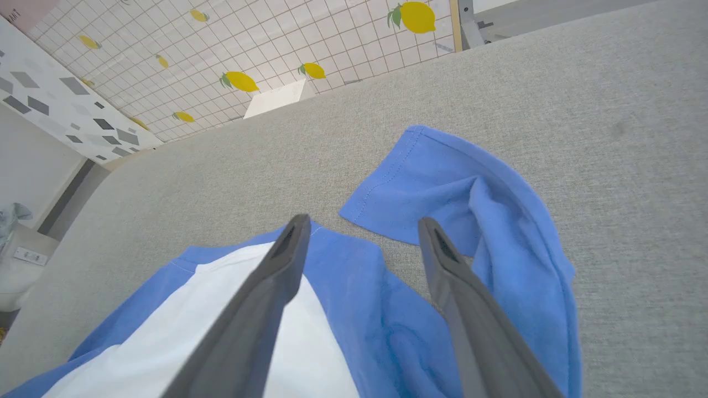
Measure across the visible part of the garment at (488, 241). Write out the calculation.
True size ≈ 16.1 cm
Opposite edges: (385, 158), (576, 312)
Size in the image = √((576 - 385)² + (312 - 158)²) = 245 px
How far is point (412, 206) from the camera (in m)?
0.197
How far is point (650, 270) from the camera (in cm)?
13.7
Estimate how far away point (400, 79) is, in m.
0.322
